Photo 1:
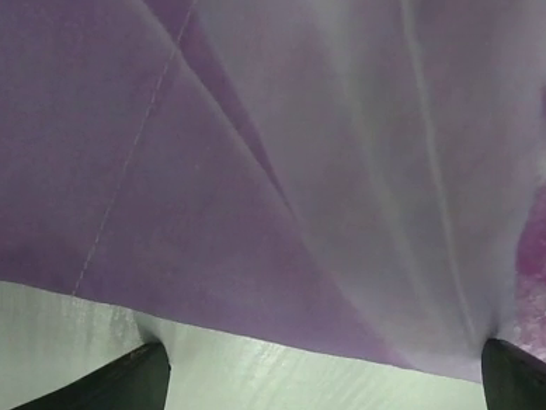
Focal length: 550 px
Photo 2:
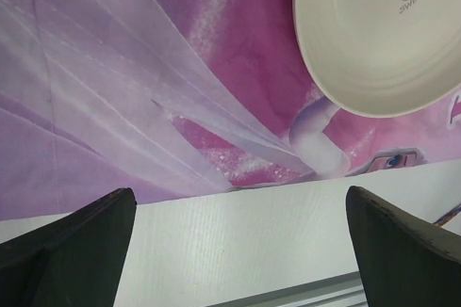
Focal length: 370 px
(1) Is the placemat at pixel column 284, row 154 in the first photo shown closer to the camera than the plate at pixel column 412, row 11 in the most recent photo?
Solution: yes
